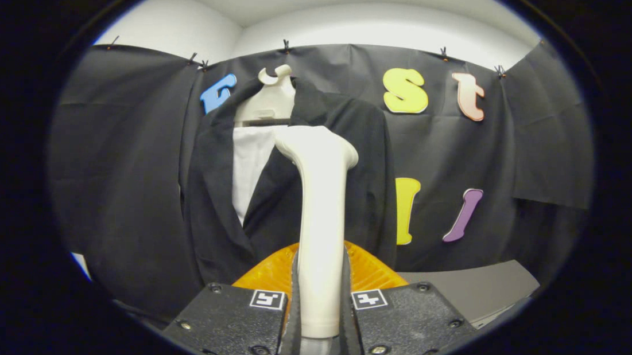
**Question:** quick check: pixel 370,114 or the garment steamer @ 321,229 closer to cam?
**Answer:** It looks like the garment steamer @ 321,229 is nearer.

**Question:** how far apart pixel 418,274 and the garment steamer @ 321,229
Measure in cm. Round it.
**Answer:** It comes to 51 cm.

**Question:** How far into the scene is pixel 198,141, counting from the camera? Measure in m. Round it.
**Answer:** That's 0.29 m.

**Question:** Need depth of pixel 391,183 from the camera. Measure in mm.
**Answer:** Estimated at 258 mm.

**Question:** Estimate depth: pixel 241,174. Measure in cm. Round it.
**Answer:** 30 cm.

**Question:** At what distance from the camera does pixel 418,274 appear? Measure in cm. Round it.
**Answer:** Roughly 41 cm.

